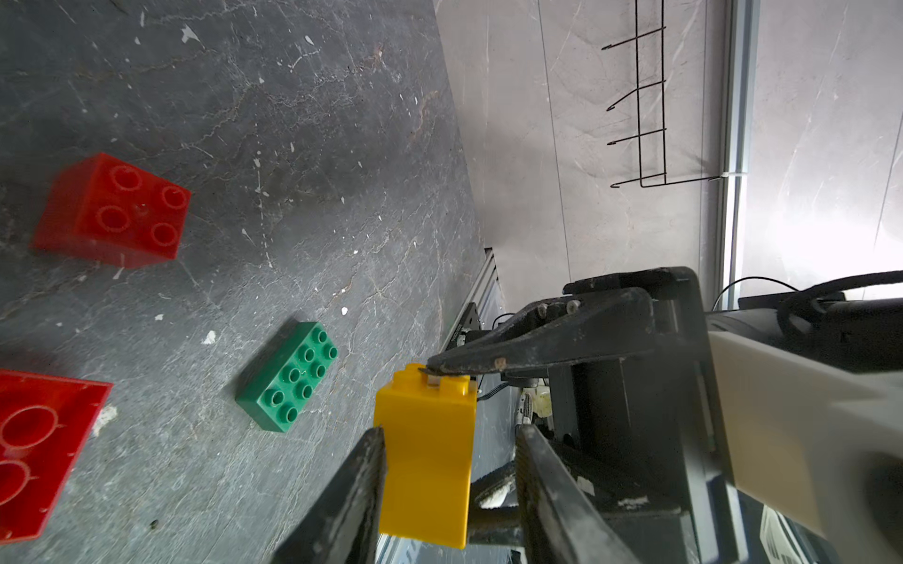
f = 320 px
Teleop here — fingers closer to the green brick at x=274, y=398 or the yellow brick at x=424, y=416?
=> yellow brick
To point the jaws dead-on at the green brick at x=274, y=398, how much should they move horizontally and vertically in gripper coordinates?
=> left 10.9 cm, down 6.7 cm
